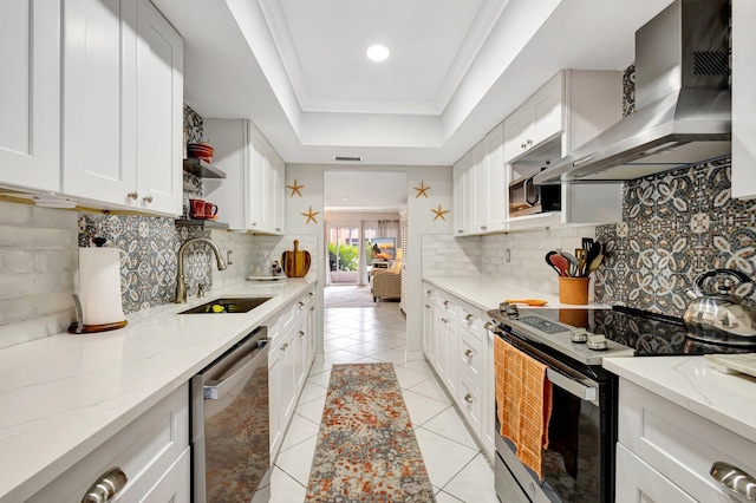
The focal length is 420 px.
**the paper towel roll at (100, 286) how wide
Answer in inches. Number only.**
4.9

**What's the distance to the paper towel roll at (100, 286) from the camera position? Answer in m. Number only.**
1.314

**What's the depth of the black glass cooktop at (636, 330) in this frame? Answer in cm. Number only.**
137.9

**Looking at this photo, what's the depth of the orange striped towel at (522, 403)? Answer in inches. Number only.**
56.5

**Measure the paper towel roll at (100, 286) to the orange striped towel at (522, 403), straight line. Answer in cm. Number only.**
141.4

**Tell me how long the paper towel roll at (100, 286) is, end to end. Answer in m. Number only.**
0.234

